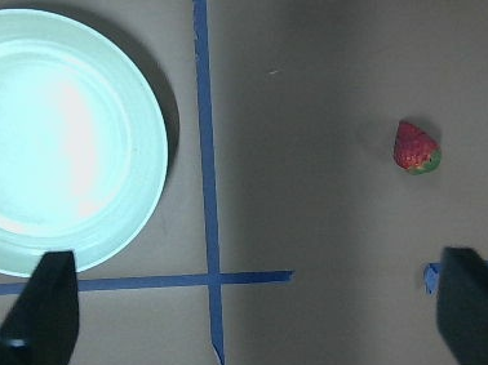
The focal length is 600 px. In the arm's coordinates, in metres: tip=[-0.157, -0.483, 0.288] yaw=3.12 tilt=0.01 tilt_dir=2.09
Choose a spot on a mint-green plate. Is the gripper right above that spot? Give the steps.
Mint-green plate: pixel (29, 146)
Going straight down, the gripper lands at: (235, 89)
Error right in the picture ≈ -0.154 m
Error up in the picture ≈ -0.038 m
Picture right, in the arm's axes = (cos(yaw), sin(yaw)) = (cos(3.12), sin(3.12)) = (-1.000, 0.022)
Picture up, in the arm's axes = (-sin(yaw), cos(yaw)) = (-0.022, -1.000)
Move = error right * picture right + error up * picture up = -0.154 * (-1.000, 0.022) + (-0.038) * (-0.022, -1.000) = (0.155, 0.035) m
Target = tip + move = (-0.157, -0.483) + (0.155, 0.035) = (-0.002, -0.448) m
Distance to move = sqrt(0.155^2 + 0.035^2) = 0.159 m
Lined up (within 0.02 m)? 0.159 >= 0.02, so no
